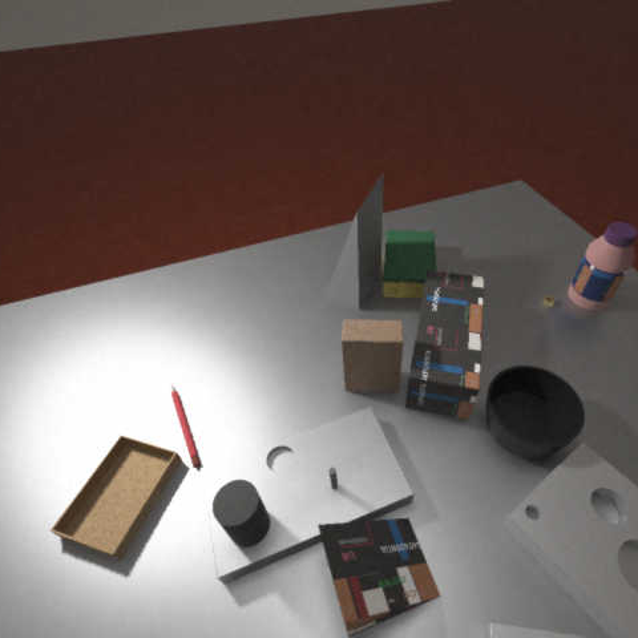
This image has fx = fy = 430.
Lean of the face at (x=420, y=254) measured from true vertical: 90 deg
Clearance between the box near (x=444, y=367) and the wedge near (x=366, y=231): 0.07 metres
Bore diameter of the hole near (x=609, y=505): 0.03 metres
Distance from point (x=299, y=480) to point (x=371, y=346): 0.13 metres
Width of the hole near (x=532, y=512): 0.01 metres
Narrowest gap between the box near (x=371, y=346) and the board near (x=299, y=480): 0.03 metres
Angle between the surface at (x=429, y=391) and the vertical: 0 deg
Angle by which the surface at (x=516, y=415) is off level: 0 deg
